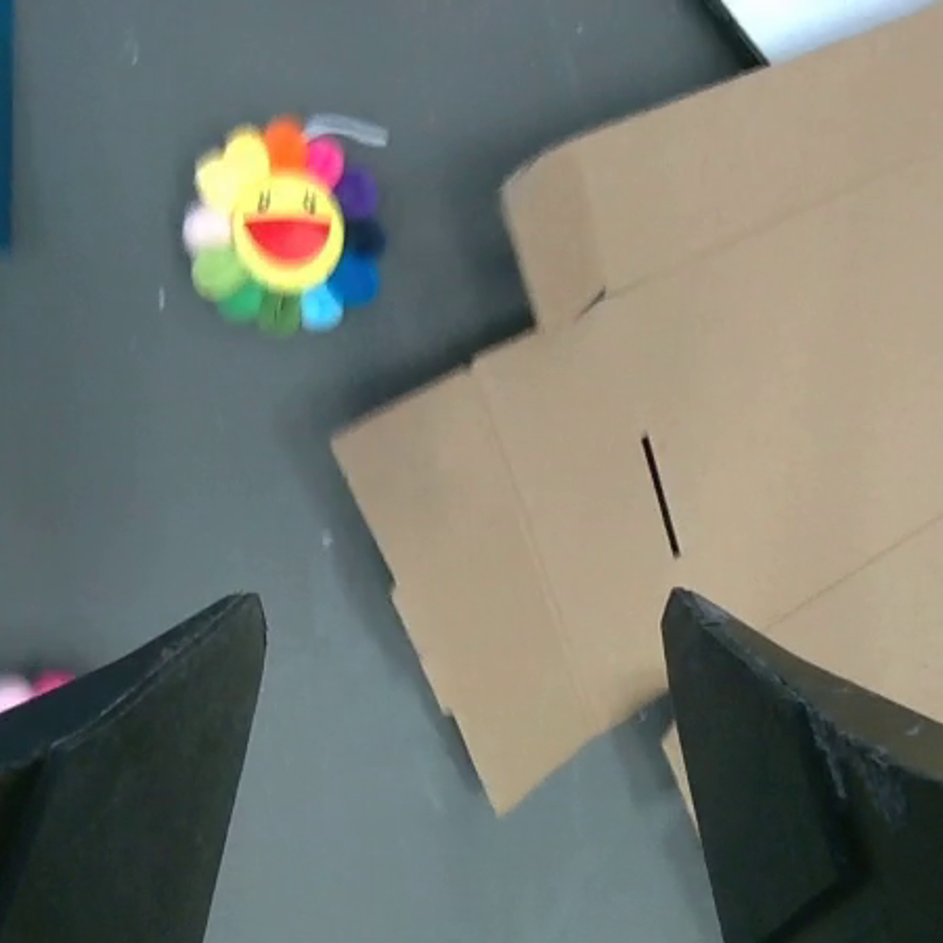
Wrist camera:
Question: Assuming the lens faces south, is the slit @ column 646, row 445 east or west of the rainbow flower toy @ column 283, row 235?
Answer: West

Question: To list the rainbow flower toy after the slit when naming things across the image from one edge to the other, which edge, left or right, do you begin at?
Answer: Right

